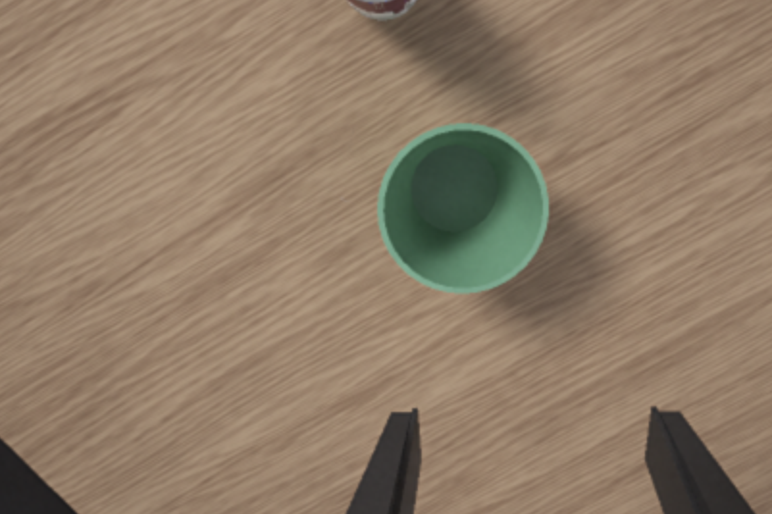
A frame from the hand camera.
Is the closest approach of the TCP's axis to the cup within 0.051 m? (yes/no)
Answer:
Yes
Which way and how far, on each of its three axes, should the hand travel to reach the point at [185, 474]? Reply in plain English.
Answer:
I'd say 0.219 m left, 0.200 m down and 0.194 m forward.
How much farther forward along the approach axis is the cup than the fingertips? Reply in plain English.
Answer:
Roughly 0.236 m.
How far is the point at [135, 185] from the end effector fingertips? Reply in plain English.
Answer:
0.310 m in a straight line.
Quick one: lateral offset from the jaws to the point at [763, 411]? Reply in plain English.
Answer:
Looks like 0.196 m right.
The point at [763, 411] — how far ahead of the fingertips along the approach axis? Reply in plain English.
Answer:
Roughly 0.245 m ahead of the tips.
